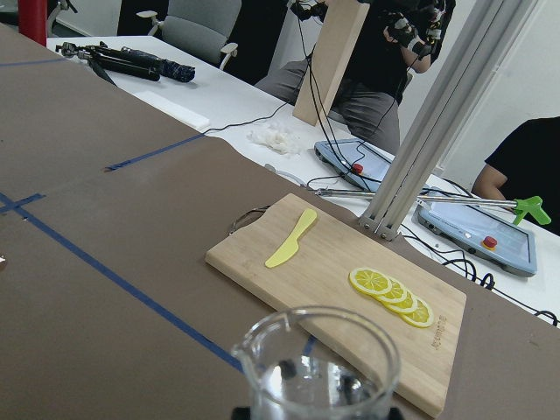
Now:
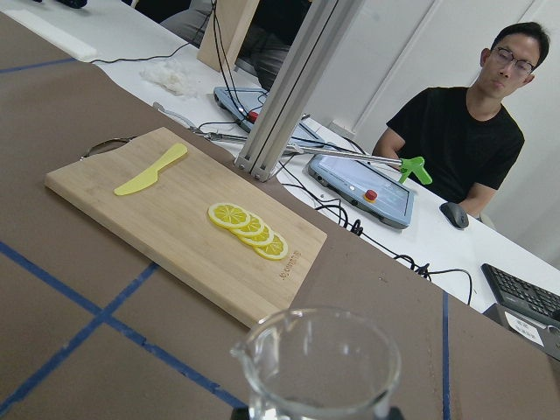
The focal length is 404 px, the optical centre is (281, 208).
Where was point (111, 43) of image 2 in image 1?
[219, 111]
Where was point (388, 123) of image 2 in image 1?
[486, 160]
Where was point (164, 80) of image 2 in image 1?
[270, 140]
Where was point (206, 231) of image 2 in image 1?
[353, 299]
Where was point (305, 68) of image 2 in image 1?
[435, 130]
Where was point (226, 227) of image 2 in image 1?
[370, 294]
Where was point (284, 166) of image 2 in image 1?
hidden
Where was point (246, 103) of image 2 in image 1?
[347, 155]
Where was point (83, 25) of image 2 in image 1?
[194, 98]
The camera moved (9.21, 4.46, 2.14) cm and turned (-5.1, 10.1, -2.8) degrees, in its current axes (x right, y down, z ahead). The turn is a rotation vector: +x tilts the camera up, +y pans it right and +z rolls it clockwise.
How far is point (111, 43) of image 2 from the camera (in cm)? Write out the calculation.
Match in image 1: (219, 111)
Lens distortion: small
With the camera's turn undone = (219, 111) rotated by (5.1, -10.1, 2.8) degrees = (147, 62)
Shift in x = 147 - 111 = 36 px
Pixels from centre = 147 - 281 = -134 px
Depth = (focal length * move right - pixels from centre * move ahead) / shift = (404 * 9.21 - (-134) * 2.14) / 36 = (3720.84 - (-286.76)) / 36 = 4007.6 / 36 = 111.3 cm
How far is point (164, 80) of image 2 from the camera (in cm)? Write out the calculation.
Match in image 1: (270, 140)
Lens distortion: small
With the camera's turn undone = (270, 140) rotated by (5.1, -10.1, 2.8) degrees = (201, 98)
Shift in x = 201 - 164 = 37 px
Pixels from centre = 201 - 281 = -80 px
Depth = (focal length * move right - pixels from centre * move ahead) / shift = (404 * 9.21 - (-80) * 2.14) / 37 = (3720.84 - (-171.2)) / 37 = 3892.04 / 37 = 105.2 cm
